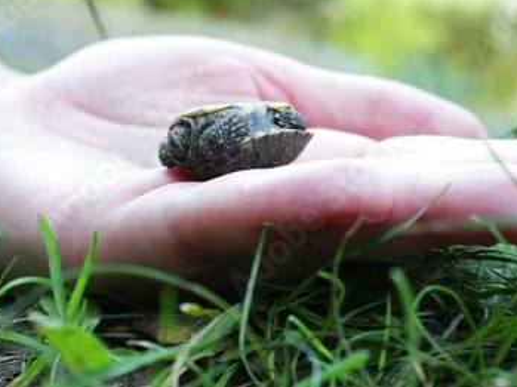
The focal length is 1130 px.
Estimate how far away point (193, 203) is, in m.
0.195
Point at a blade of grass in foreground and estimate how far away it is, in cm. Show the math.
Position in the image: (54, 267)
Edges: (42, 215), (64, 319)
Span in pixels = √((64 - 42)² + (319 - 215)²) = 106 px
Physical span ≈ 1.8 cm
Depth = focal length · physical span / span in pixels = 1130 · 1.8 / 106 = 19.2 cm
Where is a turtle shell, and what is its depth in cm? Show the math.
Position in the image: (234, 138)
Edges: (159, 149), (310, 132)
Span in pixels = √((310 - 159)² + (149 - 132)²) = 152 px
Physical span ≈ 3.2 cm
Depth = focal length · physical span / span in pixels = 1130 · 3.2 / 152 = 23.8 cm
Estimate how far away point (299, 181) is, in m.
0.186
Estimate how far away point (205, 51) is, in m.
0.299
